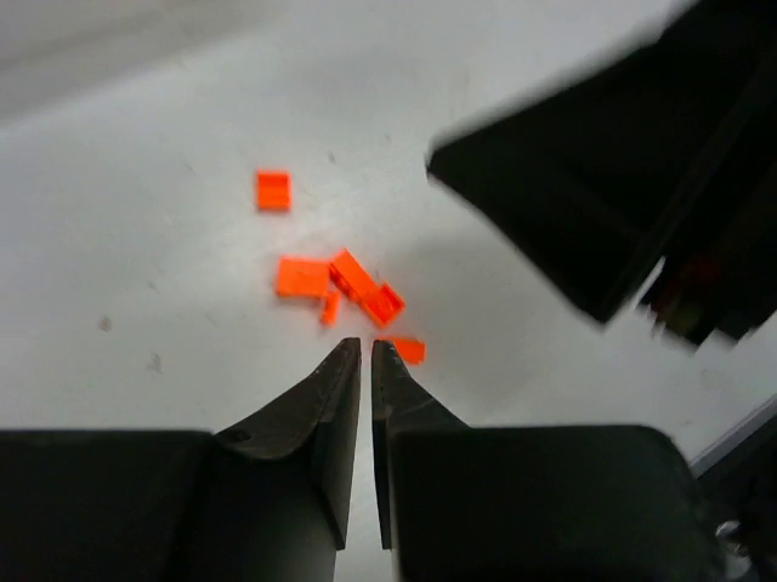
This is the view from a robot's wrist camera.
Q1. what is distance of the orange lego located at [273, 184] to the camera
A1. 23.4 cm

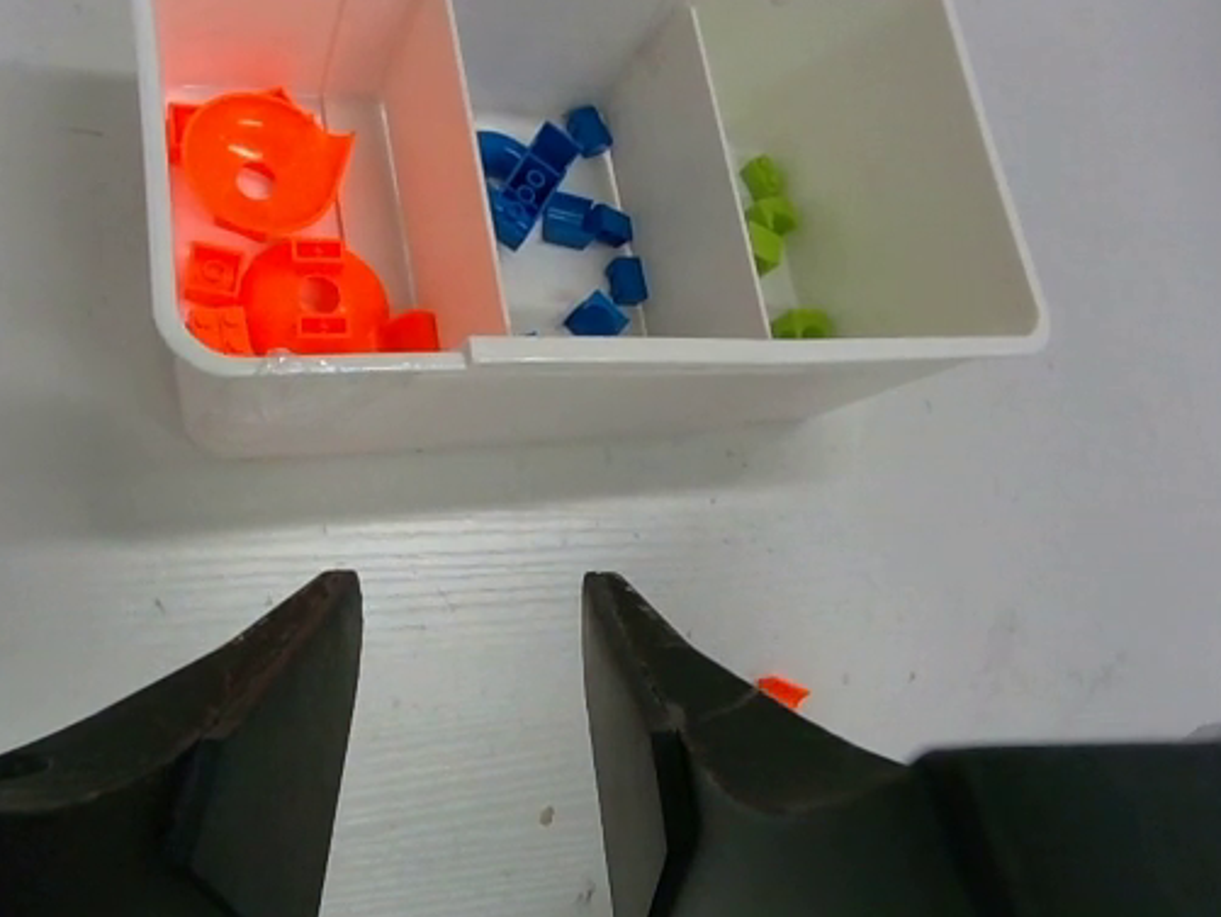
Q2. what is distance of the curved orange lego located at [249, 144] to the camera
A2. 28.8 cm

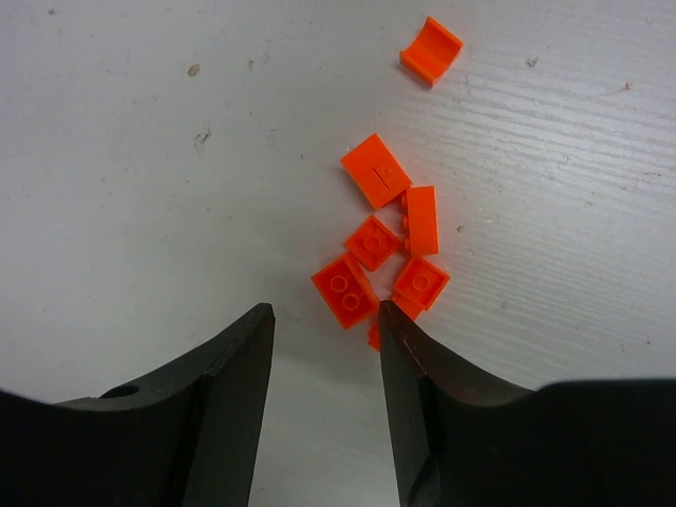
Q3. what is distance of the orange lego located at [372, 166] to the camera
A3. 14.6 cm

